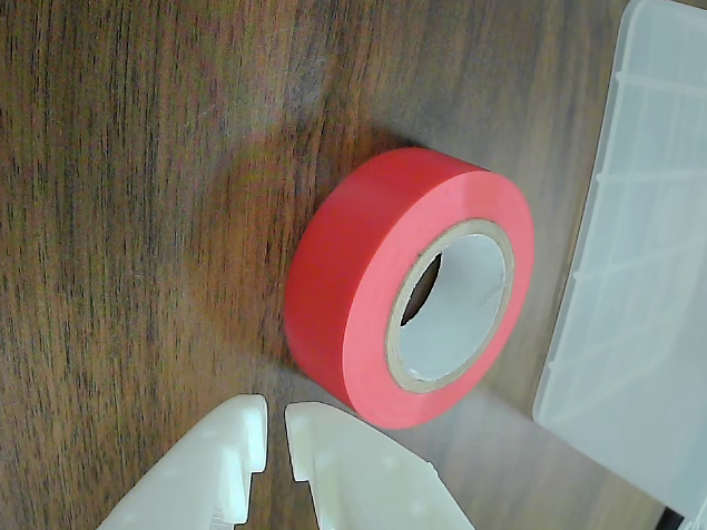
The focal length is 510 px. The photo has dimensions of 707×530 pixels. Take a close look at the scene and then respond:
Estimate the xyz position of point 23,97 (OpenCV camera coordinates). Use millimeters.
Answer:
(-77, -38, 92)

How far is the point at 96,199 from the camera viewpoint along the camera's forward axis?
11.2cm

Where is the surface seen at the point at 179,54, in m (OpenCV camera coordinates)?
(-0.043, -0.052, 0.112)

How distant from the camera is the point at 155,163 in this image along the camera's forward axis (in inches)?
4.67

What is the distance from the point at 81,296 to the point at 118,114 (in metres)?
0.05

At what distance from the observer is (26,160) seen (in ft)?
0.32

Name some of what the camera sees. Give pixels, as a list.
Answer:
- tape (410, 286)
- counter (143, 197)
- box (644, 243)

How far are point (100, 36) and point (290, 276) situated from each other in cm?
8.9

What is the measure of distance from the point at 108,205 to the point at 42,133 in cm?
2.6

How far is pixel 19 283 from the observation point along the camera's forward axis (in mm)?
105

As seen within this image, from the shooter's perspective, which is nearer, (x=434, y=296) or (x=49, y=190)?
(x=49, y=190)

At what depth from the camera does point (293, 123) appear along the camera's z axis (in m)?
0.14

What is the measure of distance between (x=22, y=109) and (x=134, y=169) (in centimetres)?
3.4

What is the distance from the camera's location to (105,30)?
99mm

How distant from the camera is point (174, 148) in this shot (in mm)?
120

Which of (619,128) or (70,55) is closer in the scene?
(70,55)

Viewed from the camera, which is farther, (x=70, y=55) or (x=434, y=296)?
(x=434, y=296)

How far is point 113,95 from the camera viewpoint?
0.348ft
